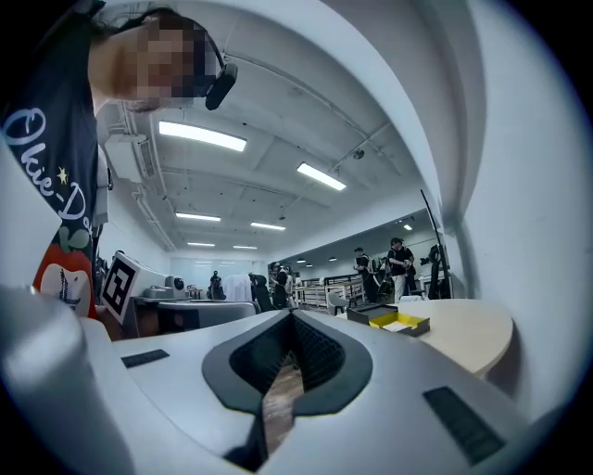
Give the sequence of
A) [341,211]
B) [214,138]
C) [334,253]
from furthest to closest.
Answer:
[334,253]
[341,211]
[214,138]

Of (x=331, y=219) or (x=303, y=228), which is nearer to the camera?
(x=331, y=219)

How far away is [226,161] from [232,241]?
3835mm

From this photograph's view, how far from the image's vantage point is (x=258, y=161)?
2.646 m

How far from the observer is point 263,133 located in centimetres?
201.8

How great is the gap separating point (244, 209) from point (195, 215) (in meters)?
1.706

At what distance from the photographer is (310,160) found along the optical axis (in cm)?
274.7

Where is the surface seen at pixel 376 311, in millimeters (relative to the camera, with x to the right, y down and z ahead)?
(475, 415, 695)

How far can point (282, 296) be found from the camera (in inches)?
100.92

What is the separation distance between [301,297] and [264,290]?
373.2 cm

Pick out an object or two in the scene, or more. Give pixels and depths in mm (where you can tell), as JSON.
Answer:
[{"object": "table", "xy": [468, 338]}, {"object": "box", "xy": [401, 323], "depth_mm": 558}]

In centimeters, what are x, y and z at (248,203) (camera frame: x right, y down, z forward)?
(-150.5, -118.4, 439.6)

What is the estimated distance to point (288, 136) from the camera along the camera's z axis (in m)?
2.034

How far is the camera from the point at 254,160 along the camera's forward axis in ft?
8.569

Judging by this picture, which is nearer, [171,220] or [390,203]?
[390,203]

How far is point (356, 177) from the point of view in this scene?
3.041m

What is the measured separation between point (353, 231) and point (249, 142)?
3374 millimetres

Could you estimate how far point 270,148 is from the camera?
2383 millimetres
